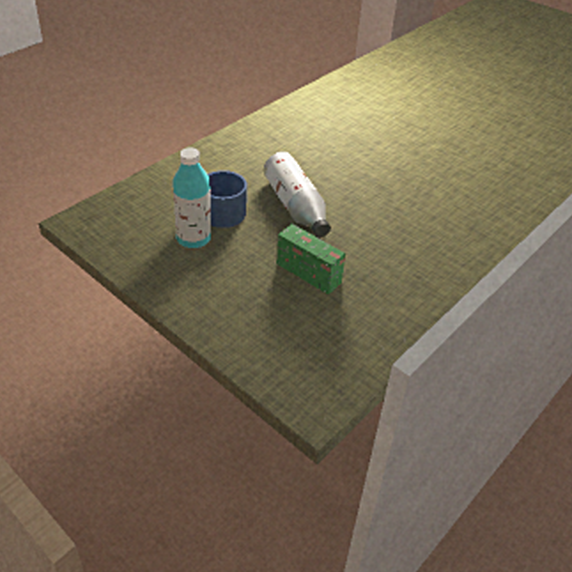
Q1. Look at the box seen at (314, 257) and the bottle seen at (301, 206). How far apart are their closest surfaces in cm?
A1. About 4.2 cm.

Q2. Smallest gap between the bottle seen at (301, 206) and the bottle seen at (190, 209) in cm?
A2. About 14.2 cm.

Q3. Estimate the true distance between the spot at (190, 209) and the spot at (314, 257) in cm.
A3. About 22.0 cm.

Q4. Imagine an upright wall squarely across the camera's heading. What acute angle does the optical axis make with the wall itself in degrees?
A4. About 45 deg.

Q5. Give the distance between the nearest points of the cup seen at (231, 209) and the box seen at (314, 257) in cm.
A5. About 11.7 cm.

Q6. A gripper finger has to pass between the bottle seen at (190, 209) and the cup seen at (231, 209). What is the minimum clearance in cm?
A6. About 1.2 cm.

